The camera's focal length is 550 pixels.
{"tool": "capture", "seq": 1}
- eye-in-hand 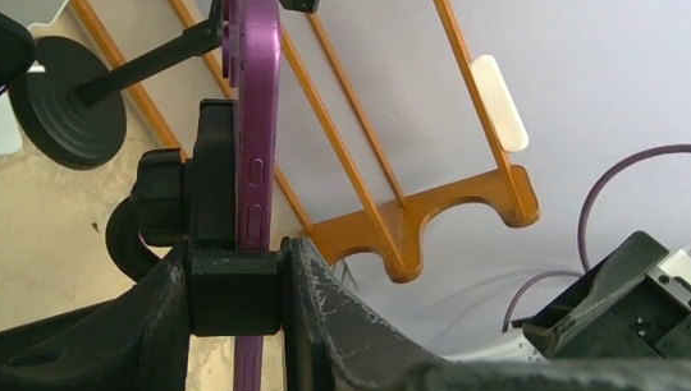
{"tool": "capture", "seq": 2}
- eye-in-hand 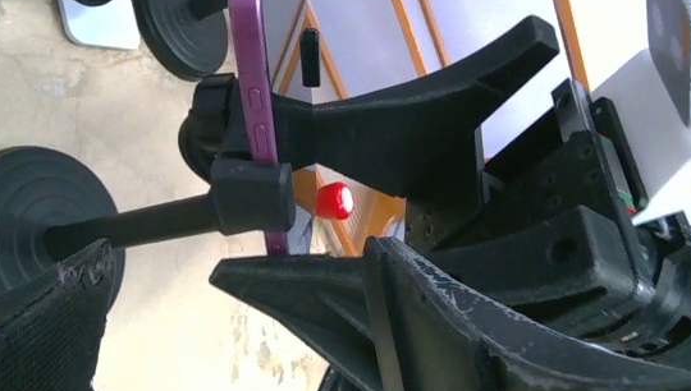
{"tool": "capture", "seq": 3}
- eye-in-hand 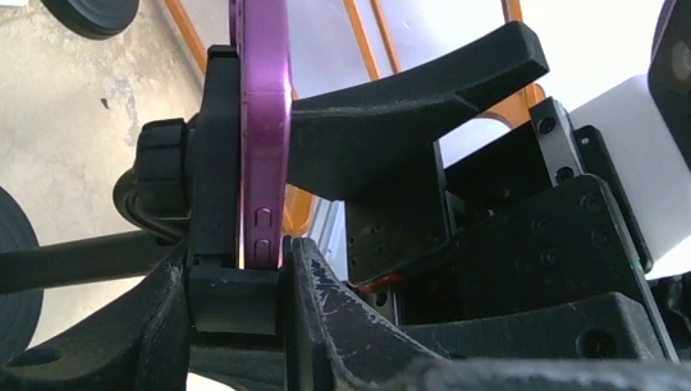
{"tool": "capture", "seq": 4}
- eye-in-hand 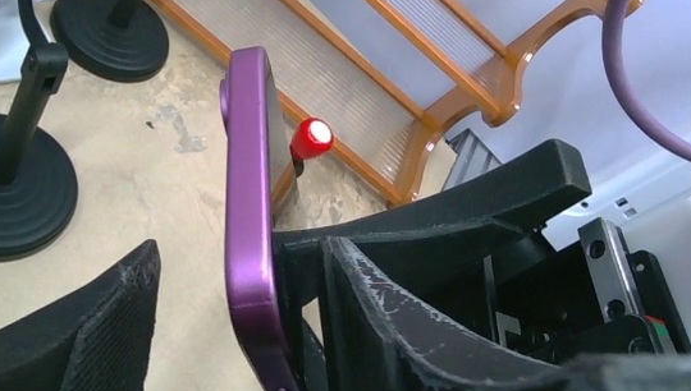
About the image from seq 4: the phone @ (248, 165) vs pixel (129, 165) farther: pixel (129, 165)
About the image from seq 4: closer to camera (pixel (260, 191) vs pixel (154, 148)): pixel (260, 191)
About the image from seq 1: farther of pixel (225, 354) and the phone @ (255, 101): phone @ (255, 101)
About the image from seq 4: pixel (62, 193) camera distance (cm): 37.6
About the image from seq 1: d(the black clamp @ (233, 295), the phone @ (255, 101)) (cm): 3.7
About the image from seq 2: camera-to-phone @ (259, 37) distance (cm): 11.7
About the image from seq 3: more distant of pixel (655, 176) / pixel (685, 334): pixel (685, 334)
